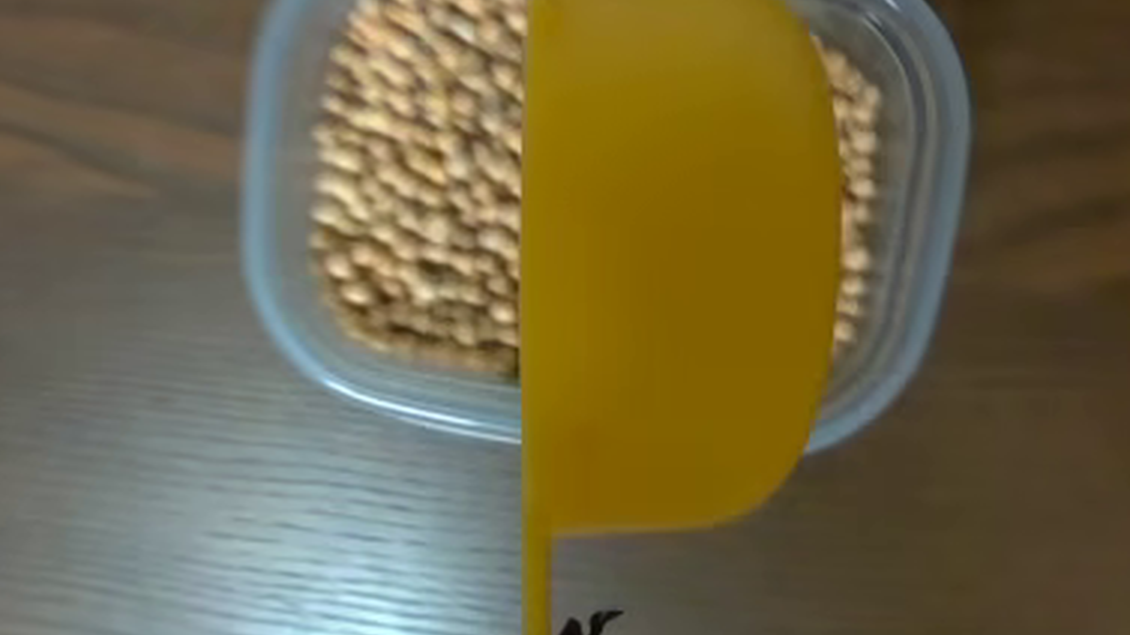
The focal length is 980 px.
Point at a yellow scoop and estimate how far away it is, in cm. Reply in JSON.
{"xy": [678, 133], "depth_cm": 8.5}
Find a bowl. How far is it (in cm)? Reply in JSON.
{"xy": [864, 10], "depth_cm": 21.5}
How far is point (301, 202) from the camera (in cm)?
23.7
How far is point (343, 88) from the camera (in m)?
0.237
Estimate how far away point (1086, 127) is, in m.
0.275
